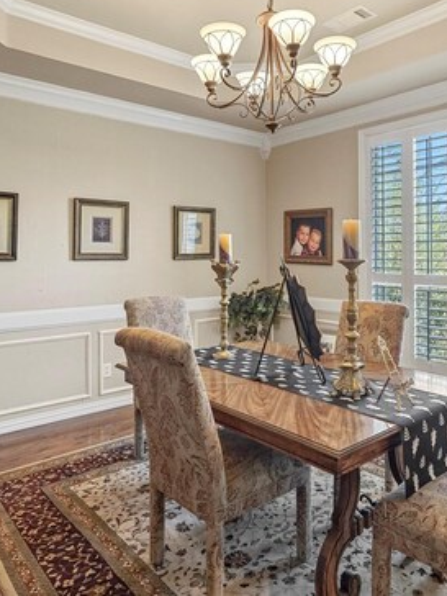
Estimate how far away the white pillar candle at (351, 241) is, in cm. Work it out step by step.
Edge pixels: (350, 219), (350, 259)
Actual size ~ 16.4 cm
Size in the image = 259 - 219 = 40 px
Focal length ~ 480 px
Distance = focal length * actual size / size in the image = 480 * 16.4 / 40 = 196.8 cm
